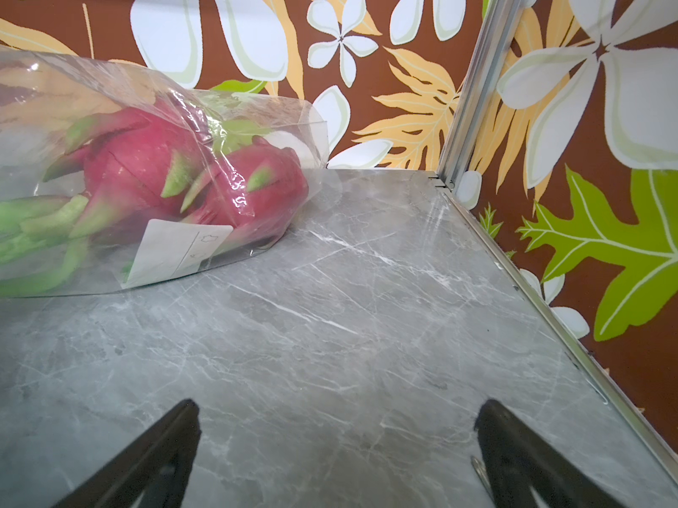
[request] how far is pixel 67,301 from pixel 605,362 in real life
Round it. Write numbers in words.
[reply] fifty centimetres
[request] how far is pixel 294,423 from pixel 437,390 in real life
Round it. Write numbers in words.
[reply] ten centimetres
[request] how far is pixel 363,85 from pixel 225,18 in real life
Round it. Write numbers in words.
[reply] nineteen centimetres
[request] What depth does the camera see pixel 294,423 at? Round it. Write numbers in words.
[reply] eighteen centimetres
